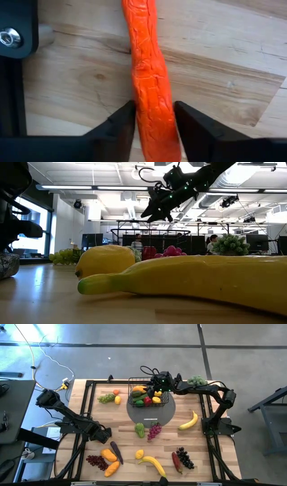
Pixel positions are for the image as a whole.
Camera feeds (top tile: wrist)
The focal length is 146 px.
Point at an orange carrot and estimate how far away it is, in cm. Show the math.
Pixel: (145, 58)
Endpoints: (132, 84), (168, 78)
Size in pixels = √((168 − 132)² + (84 − 78)²) = 36 px
Physical size ≈ 2.0 cm
Depth = focal length × physical size / size in pixels = 146 × 2.0 / 36 = 8.1 cm
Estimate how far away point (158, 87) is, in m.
0.081
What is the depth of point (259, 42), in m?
0.089
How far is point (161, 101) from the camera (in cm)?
8.2
